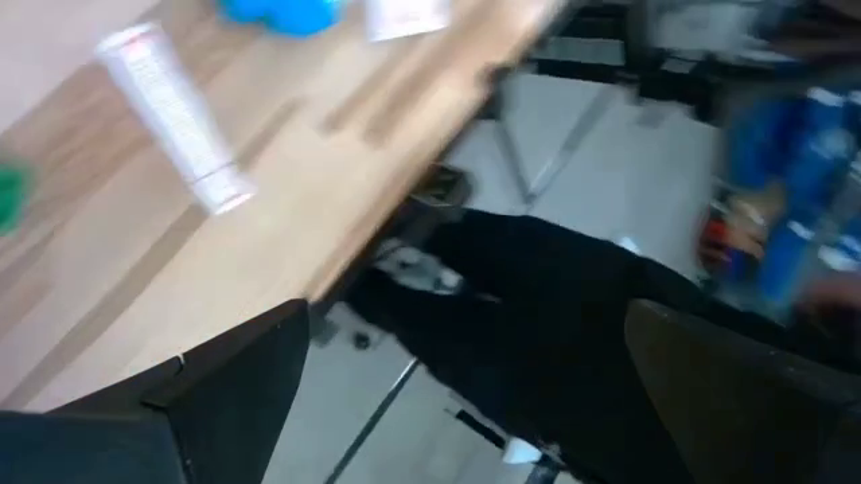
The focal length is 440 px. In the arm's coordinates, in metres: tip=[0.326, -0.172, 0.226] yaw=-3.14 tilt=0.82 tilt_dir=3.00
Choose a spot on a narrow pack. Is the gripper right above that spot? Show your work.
Narrow pack: pixel (176, 113)
Spot straight below the gripper: (198, 177)
Gap right in the picture ≈ -0.003 m
Gap up in the picture ≈ 0.033 m
Picture right, in the arm's axes = (cos(yaw), sin(yaw)) = (cos(-3.14), sin(-3.14)) = (-1.000, -0.002)
Picture up, in the arm's axes = (-sin(yaw), cos(yaw)) = (0.002, -1.000)
Move = gap right · picture right + gap up · picture up = -0.003 · (-1.000, -0.002) + 0.033 · (0.002, -1.000) = (0.003, -0.033) m
New position = tip + move = (0.326, -0.172) + (0.003, -0.033) = (0.329, -0.205) m
Length of the move = √(0.003² + (-0.033)²) = 0.033 m
Lined up (within 0.02 m)? 0.033 ≥ 0.02, so no
